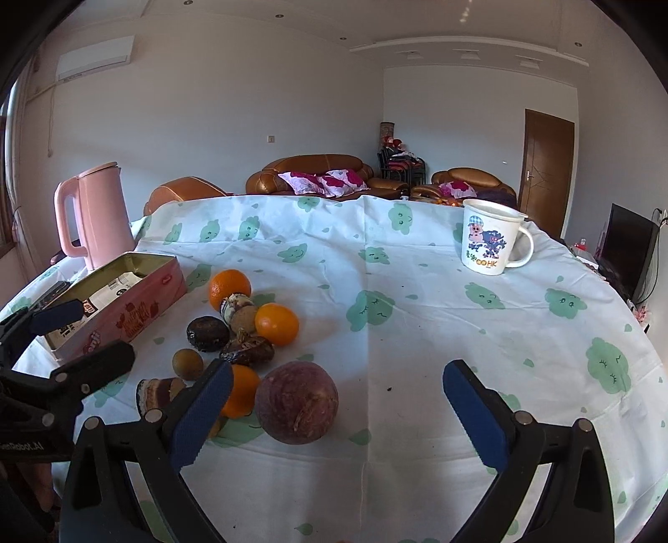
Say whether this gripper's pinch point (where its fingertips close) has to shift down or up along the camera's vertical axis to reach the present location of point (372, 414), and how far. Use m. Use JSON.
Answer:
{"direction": "down", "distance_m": 0.047}

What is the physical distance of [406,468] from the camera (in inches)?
4.64

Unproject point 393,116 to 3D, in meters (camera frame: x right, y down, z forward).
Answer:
(1.051, -3.190, 3.929)

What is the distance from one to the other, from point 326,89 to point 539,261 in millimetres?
3871

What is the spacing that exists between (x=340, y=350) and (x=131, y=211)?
2.577 meters

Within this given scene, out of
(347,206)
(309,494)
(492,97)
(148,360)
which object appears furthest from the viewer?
(492,97)

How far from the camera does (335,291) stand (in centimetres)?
29.3

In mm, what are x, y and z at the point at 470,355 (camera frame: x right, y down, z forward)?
(117, 60, 199)

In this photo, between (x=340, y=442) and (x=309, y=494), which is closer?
(x=309, y=494)

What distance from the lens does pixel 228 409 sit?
137 millimetres

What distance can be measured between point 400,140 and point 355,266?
4.718 meters

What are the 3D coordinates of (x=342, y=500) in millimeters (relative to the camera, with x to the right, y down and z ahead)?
(3, 114, 103)

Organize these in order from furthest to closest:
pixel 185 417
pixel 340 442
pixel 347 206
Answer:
pixel 347 206 → pixel 340 442 → pixel 185 417

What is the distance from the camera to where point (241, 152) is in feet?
8.007

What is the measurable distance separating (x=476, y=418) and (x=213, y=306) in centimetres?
24.3

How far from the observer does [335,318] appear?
25.0cm

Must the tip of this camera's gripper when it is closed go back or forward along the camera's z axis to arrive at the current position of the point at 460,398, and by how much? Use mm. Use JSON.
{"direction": "back", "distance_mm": 44}

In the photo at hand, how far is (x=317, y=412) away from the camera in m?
0.120

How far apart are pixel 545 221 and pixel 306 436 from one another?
458.1cm

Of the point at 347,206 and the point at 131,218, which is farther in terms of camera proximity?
the point at 131,218

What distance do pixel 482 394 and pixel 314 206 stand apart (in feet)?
1.443

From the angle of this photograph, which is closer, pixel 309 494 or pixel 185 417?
pixel 185 417

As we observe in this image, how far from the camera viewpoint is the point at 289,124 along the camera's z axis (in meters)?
2.739

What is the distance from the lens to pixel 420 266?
0.354m

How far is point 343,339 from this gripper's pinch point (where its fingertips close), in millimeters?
93

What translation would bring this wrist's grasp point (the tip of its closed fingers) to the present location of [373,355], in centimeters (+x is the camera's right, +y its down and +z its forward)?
(2.8, 1.8, 7.2)

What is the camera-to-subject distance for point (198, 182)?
1.316m
